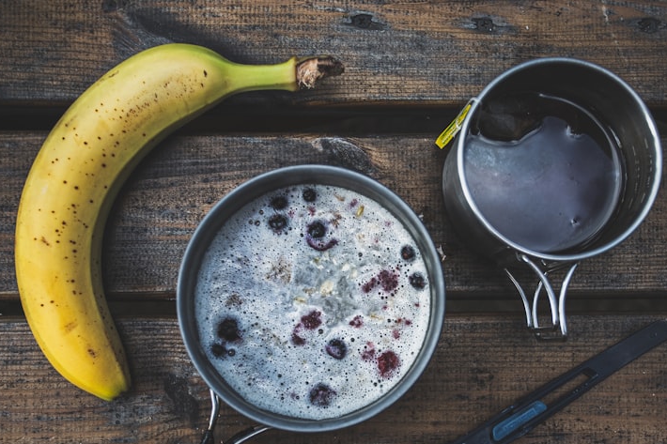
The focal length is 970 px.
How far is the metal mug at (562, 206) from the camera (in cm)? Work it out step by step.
Endpoints: (612, 71), (488, 257)
True size ≈ 10.6 cm
Size in the image = √((612 - 488)² + (257 - 71)²) = 224 px
Distance = focal length × true size / size in the image = 970 × 10.6 / 224 = 45.9 cm
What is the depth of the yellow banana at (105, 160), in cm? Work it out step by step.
Endpoints: (313, 57), (85, 392)
True size ≈ 19.3 cm
Size in the image = √((313 - 85)² + (392 - 57)²) = 405 px
Distance = focal length × true size / size in the image = 970 × 19.3 / 405 = 46.2 cm
